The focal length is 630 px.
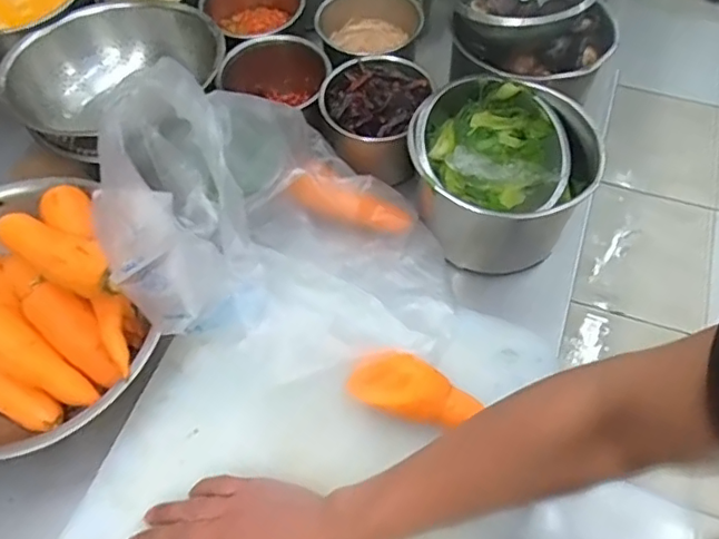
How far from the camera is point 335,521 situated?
46.1cm

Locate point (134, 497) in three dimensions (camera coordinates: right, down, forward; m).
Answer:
(-0.188, 0.190, 0.525)

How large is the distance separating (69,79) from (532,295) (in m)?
0.555

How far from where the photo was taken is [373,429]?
0.510 m

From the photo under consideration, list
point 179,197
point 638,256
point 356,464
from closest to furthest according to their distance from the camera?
point 356,464, point 179,197, point 638,256

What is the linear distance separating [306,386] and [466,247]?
0.226m

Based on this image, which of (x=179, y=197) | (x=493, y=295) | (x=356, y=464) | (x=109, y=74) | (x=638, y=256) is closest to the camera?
(x=356, y=464)

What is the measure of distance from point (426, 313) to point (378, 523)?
20.5 cm

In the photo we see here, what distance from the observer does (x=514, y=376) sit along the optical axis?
565 mm

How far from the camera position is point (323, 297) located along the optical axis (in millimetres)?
575

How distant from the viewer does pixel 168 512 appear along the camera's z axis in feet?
1.641

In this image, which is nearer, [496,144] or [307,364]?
[307,364]

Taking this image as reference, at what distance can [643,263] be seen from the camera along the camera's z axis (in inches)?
63.05

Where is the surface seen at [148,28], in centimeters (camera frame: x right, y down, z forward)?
(-23.9, -27.3, 71.4)

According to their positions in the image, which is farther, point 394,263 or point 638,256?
point 638,256

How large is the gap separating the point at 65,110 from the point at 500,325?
524 mm

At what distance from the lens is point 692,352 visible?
1.093 ft

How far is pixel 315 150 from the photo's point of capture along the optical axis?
2.137 ft

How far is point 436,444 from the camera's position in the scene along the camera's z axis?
44.1 cm

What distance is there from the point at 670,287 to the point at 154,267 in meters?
1.436

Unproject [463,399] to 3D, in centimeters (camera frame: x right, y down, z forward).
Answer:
(8.8, 10.9, 53.1)

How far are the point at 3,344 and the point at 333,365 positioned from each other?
28.8 cm
